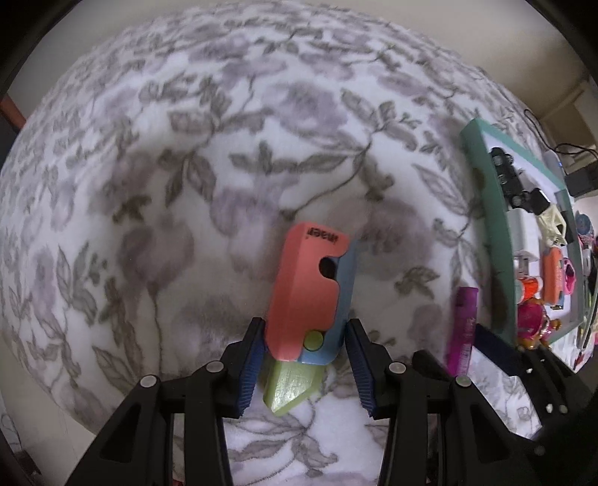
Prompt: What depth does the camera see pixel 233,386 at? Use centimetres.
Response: 7.0 cm.

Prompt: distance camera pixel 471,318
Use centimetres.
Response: 12.4 cm.

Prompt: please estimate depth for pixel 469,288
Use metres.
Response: 0.130 m.

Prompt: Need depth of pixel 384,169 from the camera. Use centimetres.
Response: 15.0 cm.

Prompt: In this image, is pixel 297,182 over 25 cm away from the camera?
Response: No.

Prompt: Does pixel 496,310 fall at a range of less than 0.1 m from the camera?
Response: No.

